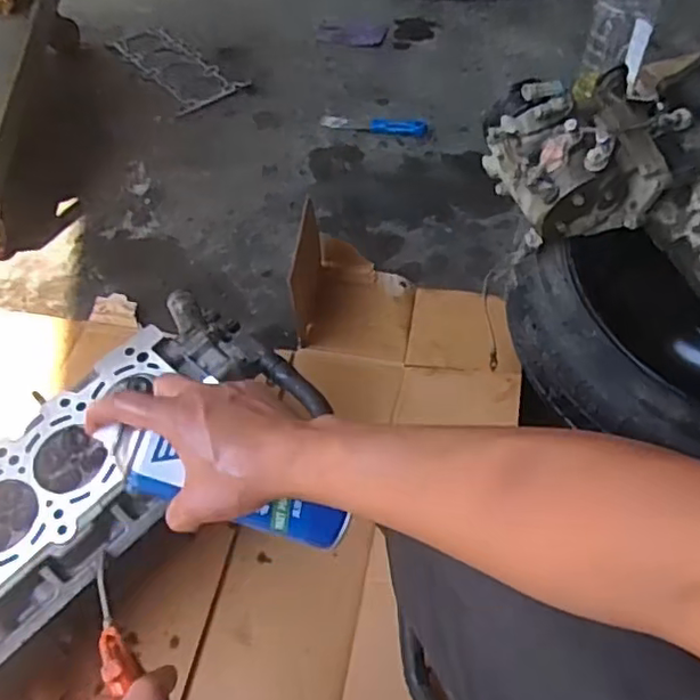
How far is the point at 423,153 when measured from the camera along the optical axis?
1.249m

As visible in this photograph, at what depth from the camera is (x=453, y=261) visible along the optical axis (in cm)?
109.7

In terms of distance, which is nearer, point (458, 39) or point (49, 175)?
point (49, 175)

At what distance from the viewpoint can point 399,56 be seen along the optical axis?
4.872 feet

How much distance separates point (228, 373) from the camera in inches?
28.99

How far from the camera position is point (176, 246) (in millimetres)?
1127

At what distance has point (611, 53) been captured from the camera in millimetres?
1243

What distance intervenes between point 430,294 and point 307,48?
0.744 meters

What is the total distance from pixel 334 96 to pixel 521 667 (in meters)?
1.188

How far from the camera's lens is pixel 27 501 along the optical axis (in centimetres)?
67.1

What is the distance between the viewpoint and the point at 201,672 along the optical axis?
2.398 feet

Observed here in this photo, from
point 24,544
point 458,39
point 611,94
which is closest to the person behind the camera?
point 24,544

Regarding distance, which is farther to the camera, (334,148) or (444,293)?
(334,148)

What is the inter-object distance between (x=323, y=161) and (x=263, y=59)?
37.8 cm

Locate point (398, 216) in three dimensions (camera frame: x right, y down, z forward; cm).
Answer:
(8.2, -22.7, 115.7)

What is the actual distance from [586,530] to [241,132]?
1170 mm

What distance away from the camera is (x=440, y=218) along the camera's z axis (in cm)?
115.0

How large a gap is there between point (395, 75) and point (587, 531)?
1318 millimetres

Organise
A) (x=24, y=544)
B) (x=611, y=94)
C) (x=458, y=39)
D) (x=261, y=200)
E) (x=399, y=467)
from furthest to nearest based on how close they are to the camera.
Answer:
(x=458, y=39) → (x=261, y=200) → (x=611, y=94) → (x=24, y=544) → (x=399, y=467)

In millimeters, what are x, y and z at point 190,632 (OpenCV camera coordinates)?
(-176, 312, 756)

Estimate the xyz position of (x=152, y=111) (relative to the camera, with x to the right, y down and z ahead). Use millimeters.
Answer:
(-395, -477, 1367)

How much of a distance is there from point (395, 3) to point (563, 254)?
3.303 feet

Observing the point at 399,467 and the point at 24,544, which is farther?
the point at 24,544
